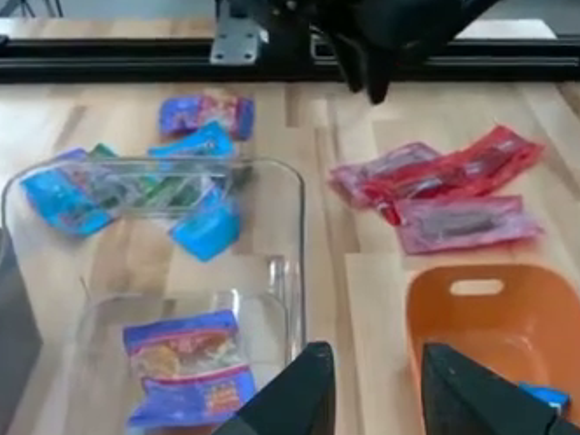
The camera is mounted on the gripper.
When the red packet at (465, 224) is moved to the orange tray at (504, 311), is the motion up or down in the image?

Down.

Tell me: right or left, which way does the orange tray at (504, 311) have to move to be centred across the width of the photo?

Left.

